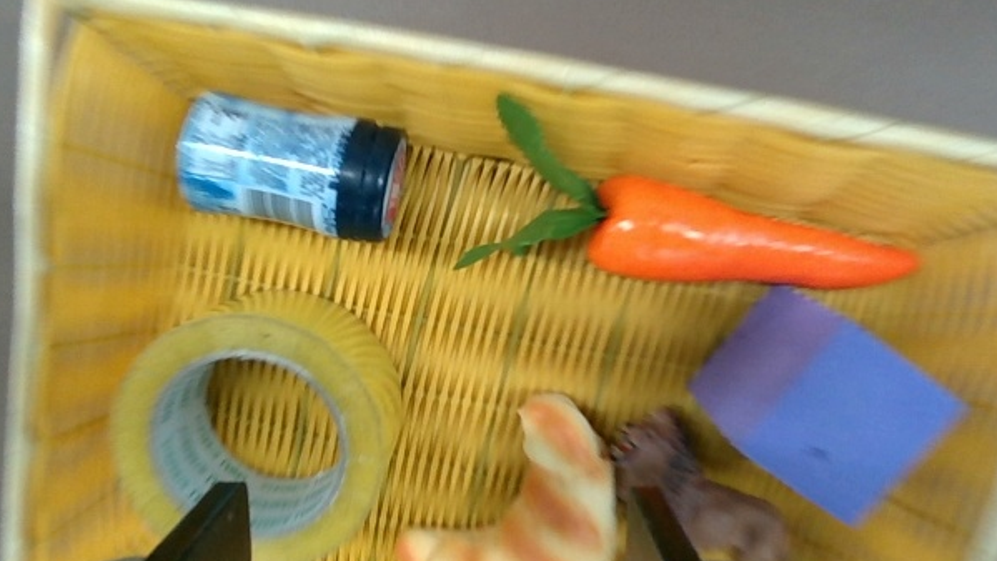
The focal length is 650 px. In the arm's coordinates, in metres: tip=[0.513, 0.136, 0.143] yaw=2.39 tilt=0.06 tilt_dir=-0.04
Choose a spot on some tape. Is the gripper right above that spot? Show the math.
Tape: at (170, 451)
Spot straight below the gripper: (473, 350)
Offset right in the picture ~ -0.128 m
Offset up in the picture ~ -0.034 m
Picture right, in the arm's axes = (cos(yaw), sin(yaw)) = (cos(2.39), sin(2.39)) = (-0.731, 0.683)
Picture up, in the arm's axes = (-sin(yaw), cos(yaw)) = (-0.683, -0.731)
Move = offset right * picture right + offset up * picture up = -0.128 * (-0.731, 0.683) + (-0.034) * (-0.683, -0.731) = (0.117, -0.063) m
Goal = tip + move = (0.513, 0.136) + (0.117, -0.063) = (0.630, 0.073) m
Distance to move = sqrt(0.117**2 + (-0.063)**2) = 0.133 m
Lined up (within 0.02 m)? 0.133 >= 0.02, so no
